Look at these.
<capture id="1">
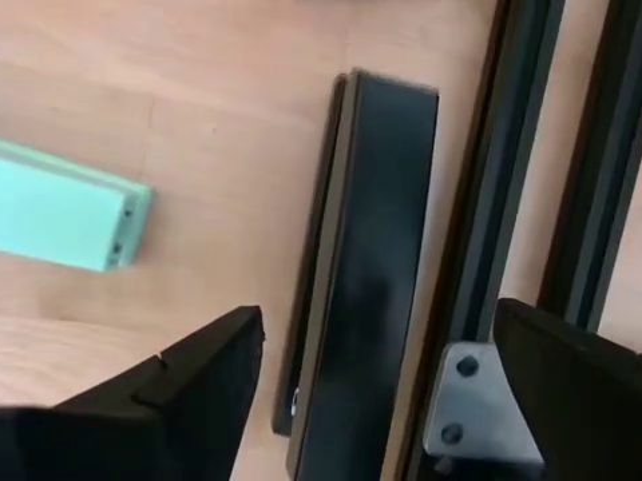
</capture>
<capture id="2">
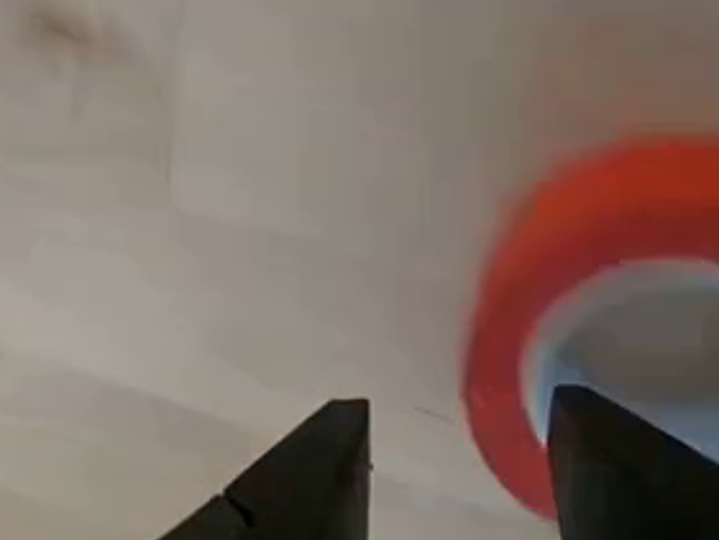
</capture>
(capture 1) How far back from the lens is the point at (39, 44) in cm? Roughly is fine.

16 cm

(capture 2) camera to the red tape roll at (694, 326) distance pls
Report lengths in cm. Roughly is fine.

13 cm

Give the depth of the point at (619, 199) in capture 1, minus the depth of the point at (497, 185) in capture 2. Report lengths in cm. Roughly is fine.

7 cm

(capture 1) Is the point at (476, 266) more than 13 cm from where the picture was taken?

yes

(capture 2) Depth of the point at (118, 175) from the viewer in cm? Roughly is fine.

15 cm

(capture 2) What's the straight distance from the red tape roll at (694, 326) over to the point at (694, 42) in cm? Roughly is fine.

4 cm

